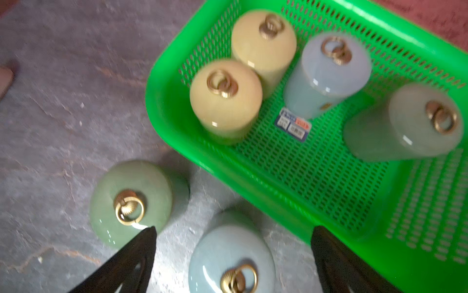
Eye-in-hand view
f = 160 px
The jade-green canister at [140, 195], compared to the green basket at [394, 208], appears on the left side in the image.
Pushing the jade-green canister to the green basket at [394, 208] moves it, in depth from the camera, farther
